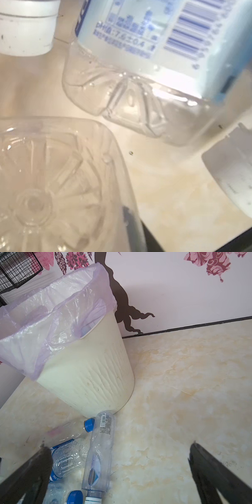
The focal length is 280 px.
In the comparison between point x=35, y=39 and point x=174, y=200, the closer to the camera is point x=35, y=39.
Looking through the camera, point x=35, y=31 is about ninety-six millimetres away.
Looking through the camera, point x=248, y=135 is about one hundred thirty-nine millimetres away.
